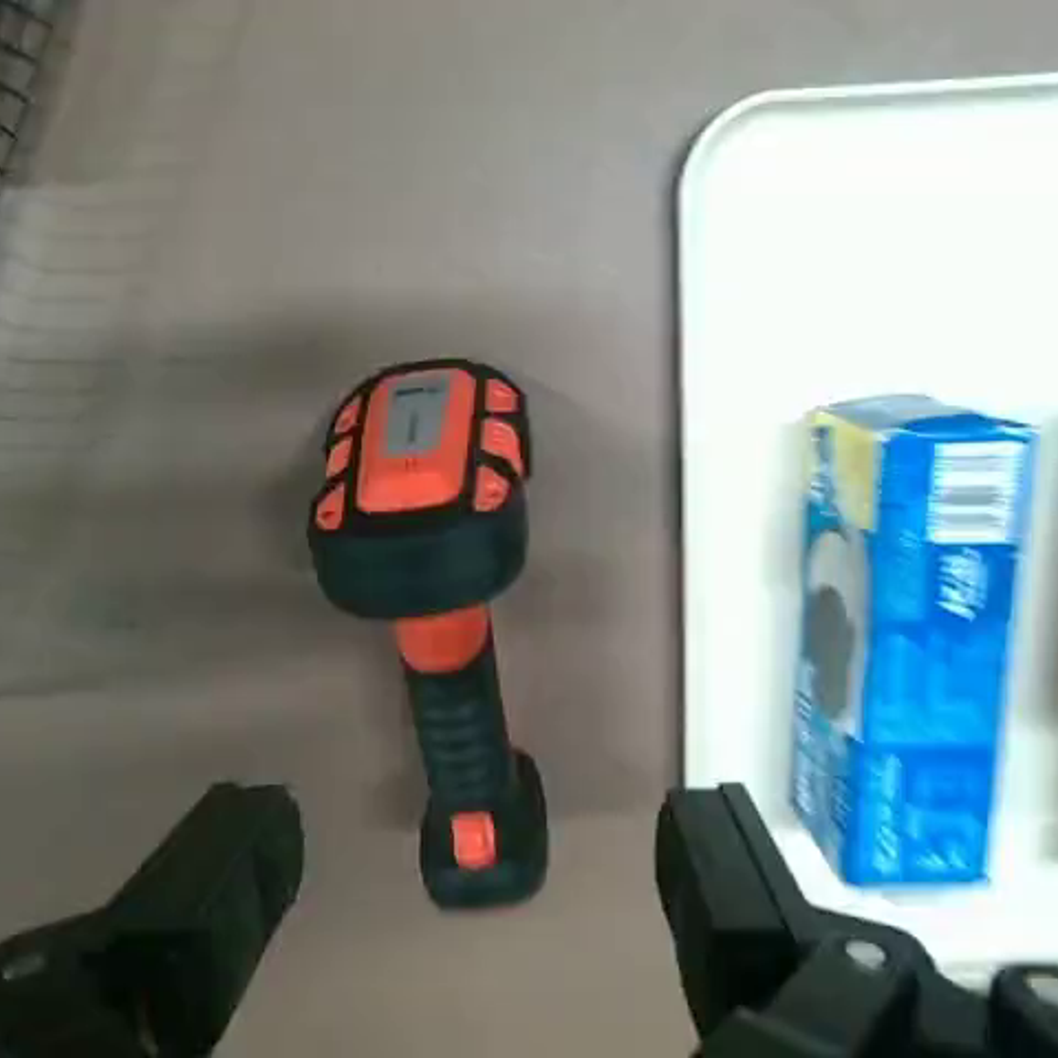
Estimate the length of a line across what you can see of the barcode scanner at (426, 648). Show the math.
True size ≈ 19.6 cm
Edge pixels: (414, 365), (438, 903)
Size in the image = √((438 - 414)² + (903 - 365)²) = 539 px
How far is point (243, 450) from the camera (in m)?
0.34
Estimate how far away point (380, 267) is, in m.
0.32
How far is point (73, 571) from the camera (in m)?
0.35
